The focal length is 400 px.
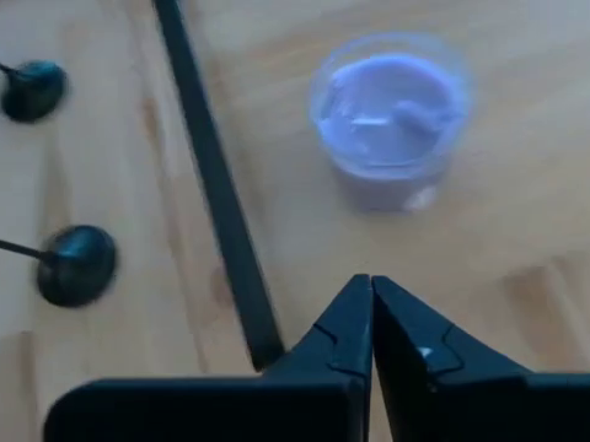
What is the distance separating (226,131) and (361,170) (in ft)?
0.253

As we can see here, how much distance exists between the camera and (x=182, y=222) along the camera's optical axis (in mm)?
341

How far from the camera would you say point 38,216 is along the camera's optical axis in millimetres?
374

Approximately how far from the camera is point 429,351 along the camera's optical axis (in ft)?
0.205

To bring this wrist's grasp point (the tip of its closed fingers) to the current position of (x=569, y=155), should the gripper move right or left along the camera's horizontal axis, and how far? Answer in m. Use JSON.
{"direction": "right", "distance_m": 0.086}

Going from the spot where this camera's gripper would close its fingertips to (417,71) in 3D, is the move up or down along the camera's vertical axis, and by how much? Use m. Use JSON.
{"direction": "up", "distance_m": 0.069}

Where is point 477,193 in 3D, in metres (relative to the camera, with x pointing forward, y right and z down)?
(0.150, 0.072, -0.011)

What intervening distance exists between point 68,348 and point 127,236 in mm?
95

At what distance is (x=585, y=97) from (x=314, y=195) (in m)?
0.120

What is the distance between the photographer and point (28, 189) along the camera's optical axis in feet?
1.268

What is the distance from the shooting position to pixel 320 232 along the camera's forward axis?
15.8 cm

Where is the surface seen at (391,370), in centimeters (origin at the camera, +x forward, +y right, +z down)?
(7.9, 2.0, 3.0)

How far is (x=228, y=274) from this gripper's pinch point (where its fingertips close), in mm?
48

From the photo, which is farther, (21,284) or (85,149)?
(85,149)

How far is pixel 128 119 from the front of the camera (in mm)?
389

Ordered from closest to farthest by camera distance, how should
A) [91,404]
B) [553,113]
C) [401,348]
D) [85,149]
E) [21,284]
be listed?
[91,404] < [401,348] < [553,113] < [21,284] < [85,149]

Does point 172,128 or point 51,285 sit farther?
point 172,128

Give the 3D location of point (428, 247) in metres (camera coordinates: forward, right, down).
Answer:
(0.147, 0.051, 0.010)

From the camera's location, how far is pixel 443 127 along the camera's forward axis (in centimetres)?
12.7

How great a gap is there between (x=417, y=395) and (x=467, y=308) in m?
0.232

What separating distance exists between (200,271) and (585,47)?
283 mm

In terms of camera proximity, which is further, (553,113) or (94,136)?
(94,136)

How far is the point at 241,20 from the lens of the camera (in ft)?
0.668

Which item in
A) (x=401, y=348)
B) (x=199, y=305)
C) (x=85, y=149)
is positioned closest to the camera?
(x=401, y=348)

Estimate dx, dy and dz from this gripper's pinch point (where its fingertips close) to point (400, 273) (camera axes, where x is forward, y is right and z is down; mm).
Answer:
(39, 17, 1)

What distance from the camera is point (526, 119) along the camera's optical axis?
0.508 ft
